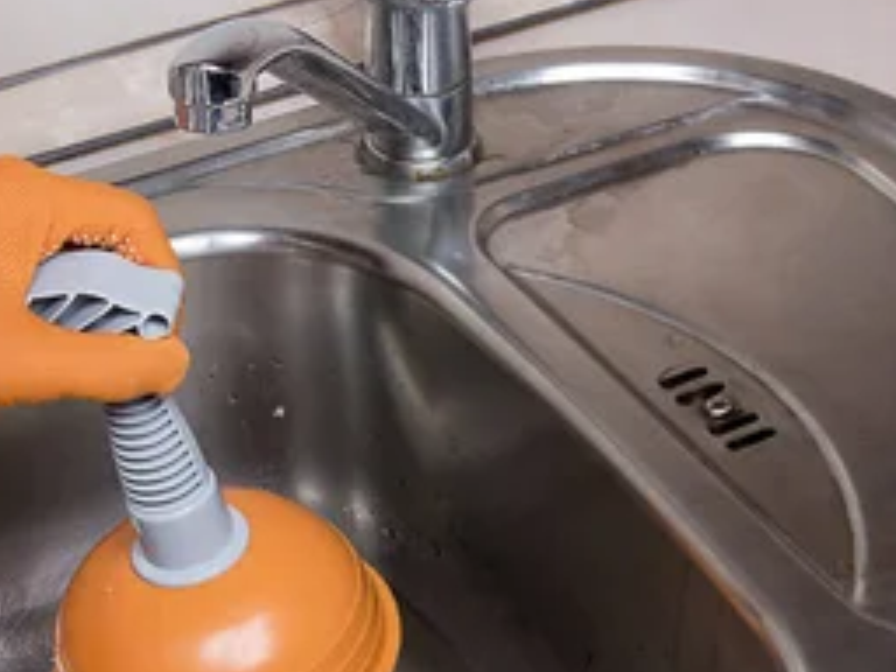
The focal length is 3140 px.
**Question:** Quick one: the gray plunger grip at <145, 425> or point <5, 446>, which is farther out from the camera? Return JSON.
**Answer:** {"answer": "point <5, 446>"}

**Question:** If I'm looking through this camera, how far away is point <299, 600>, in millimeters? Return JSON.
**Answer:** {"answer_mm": 1047}

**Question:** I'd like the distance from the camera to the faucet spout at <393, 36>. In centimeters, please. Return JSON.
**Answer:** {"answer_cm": 117.5}

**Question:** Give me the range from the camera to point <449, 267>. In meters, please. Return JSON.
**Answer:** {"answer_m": 1.179}

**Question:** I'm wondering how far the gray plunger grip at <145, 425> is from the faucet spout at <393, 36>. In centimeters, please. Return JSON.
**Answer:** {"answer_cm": 22.5}

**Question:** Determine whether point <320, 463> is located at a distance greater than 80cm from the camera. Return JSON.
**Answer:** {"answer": true}

